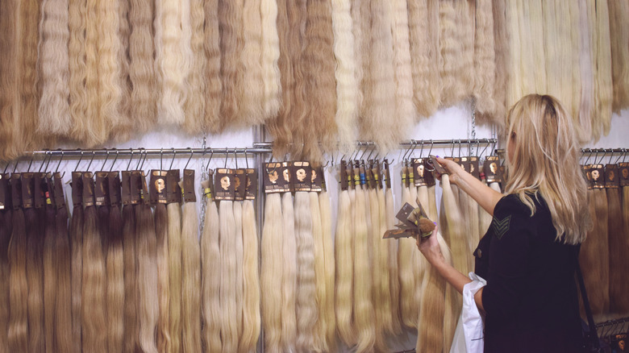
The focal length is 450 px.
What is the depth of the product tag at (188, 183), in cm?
229.3
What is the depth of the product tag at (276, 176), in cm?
241.2
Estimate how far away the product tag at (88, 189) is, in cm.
215.2
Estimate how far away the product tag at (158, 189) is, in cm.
224.4
